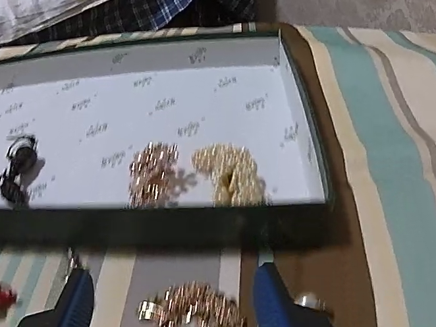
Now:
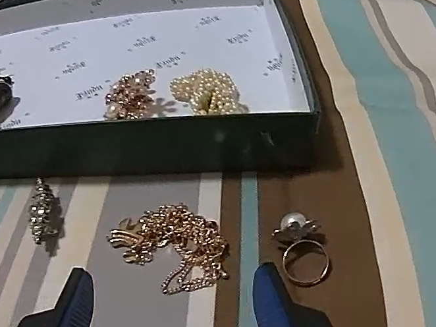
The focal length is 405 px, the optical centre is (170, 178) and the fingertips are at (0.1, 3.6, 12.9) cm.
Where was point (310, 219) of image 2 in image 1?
[321, 297]
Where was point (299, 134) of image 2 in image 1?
[314, 218]
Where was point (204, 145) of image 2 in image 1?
[225, 226]
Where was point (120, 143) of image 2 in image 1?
[145, 220]
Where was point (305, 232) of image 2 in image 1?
[317, 308]
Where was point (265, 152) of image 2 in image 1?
[281, 232]
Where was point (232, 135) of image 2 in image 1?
[251, 218]
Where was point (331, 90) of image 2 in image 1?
[343, 163]
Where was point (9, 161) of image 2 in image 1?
[39, 230]
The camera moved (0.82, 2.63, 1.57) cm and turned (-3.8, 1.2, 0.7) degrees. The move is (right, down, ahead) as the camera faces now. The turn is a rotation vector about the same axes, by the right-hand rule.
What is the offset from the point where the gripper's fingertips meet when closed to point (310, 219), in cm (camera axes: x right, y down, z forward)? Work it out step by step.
Same point in image 1: (321, 297)
Lens distortion: too large to triangulate
Estimated depth: about 17.2 cm
Right of the camera: about 6.3 cm
Down from the camera: about 1.8 cm
Offset = (right, down, depth) - fingertips = (6.3, 1.8, 17.2) - (0.1, 3.6, 12.9) = (6.2, -1.8, 4.3) cm
Between the fingers? no
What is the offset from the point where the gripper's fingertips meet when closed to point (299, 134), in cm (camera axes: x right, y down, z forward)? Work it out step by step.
Same point in image 1: (314, 218)
Lens distortion: too large to triangulate
Estimated depth: about 17.6 cm
Right of the camera: about 5.9 cm
Down from the camera: about -2.0 cm
Offset = (right, down, depth) - fingertips = (5.9, -2.0, 17.6) - (0.1, 3.6, 12.9) = (5.8, -5.6, 4.7) cm
Between the fingers? no
